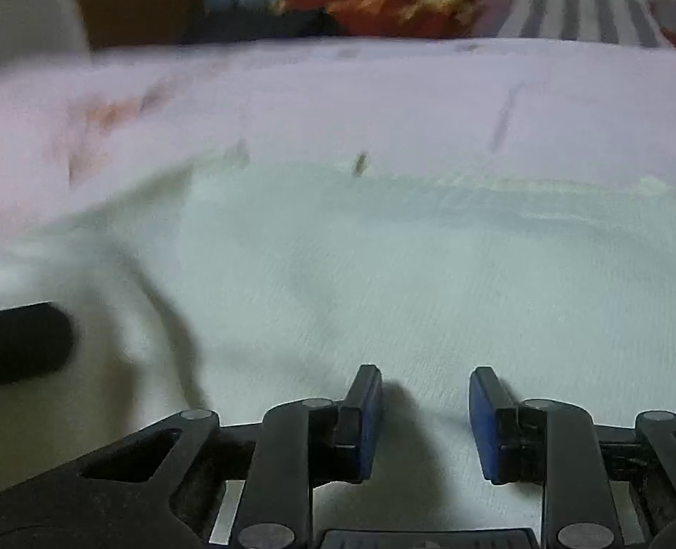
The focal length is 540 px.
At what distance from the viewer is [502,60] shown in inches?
14.49

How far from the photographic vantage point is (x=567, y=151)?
26.4 centimetres

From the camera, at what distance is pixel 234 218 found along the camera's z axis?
27.3 centimetres

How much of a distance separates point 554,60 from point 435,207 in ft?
0.675

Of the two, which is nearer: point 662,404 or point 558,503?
point 558,503

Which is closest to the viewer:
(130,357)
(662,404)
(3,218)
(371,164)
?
(662,404)

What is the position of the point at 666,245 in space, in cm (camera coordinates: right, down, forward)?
(13.7, -1.1, 19.6)

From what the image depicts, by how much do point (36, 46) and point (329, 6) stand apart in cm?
174.4

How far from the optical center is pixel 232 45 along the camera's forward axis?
3.536 ft

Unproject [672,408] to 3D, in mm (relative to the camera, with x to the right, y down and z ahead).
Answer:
(104, 44, 143)

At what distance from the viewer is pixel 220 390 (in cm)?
17.6

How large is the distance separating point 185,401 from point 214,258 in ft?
0.315

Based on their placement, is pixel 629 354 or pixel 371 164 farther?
pixel 371 164

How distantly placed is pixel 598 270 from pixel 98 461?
18.7 cm

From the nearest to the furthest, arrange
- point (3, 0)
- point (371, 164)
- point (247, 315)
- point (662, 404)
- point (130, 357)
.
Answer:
point (662, 404), point (130, 357), point (247, 315), point (371, 164), point (3, 0)

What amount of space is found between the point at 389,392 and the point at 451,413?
24 mm

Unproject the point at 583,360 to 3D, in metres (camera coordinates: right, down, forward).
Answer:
(0.081, 0.030, 0.167)

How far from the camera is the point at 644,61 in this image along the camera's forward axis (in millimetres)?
336

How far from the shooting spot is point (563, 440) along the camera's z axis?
0.080 m

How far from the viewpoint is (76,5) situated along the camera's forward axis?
214.3cm

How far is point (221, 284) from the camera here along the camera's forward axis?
0.236m

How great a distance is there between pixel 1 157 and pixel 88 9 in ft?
7.316

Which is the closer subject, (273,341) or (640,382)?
(640,382)
